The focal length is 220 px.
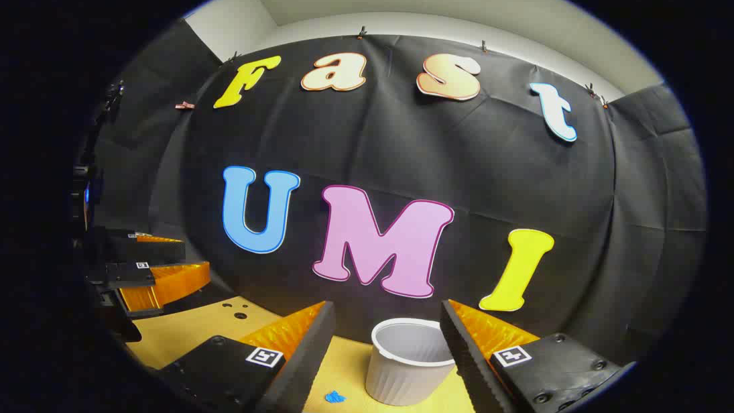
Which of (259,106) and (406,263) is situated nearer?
(406,263)

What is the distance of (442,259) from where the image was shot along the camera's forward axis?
57.5cm

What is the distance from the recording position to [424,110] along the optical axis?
592 millimetres

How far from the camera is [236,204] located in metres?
0.741

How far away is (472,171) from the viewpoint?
55.9 centimetres

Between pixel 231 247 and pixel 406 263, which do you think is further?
pixel 231 247

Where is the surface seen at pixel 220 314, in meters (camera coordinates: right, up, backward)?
(-0.585, -0.464, -0.583)

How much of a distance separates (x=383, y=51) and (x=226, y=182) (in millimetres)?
866

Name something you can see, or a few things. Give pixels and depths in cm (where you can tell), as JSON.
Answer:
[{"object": "desk", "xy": [184, 330]}, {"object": "bin", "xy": [408, 364], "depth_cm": 28.4}]

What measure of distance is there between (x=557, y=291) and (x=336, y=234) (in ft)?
2.665

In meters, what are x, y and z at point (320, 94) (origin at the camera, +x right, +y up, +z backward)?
(-0.178, 0.456, -0.669)

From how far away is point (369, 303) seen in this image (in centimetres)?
63.3

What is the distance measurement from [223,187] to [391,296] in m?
0.808

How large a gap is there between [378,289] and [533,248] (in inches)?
20.16

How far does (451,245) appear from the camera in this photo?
0.569 metres

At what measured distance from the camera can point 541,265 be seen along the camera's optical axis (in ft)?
1.612

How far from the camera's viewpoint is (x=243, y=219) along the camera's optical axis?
0.739m
